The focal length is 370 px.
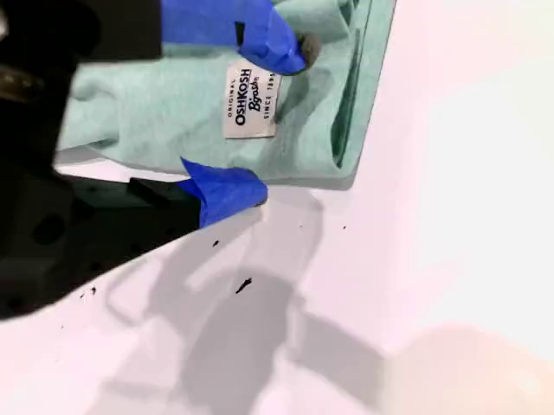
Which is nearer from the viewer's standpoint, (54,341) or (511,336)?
(511,336)

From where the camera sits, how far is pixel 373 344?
0.344ft

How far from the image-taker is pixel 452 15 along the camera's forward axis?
0.342 feet

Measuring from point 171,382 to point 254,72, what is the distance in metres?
0.122

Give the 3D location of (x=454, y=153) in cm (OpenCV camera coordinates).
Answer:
(4.2, -1.4, 10.0)

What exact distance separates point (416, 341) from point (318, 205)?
5.0cm

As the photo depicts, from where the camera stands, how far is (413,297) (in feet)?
0.333

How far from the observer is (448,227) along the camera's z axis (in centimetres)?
9.9

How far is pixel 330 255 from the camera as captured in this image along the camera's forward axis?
113 millimetres

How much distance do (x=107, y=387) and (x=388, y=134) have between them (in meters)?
0.148

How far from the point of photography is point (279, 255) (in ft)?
0.395

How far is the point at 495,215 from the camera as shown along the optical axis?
0.095 meters

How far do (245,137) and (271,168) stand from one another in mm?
16

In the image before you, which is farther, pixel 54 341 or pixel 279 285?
pixel 54 341

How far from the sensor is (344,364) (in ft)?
0.355

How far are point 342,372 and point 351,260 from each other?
3.5 cm

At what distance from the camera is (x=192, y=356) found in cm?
13.2

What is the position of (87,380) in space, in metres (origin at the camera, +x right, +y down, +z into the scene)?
(-0.084, 0.080, 0.154)

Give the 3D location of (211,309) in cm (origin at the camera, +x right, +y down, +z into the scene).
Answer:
(-2.9, 4.2, 13.0)

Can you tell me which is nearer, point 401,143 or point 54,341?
point 401,143

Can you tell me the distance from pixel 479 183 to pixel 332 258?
46 mm
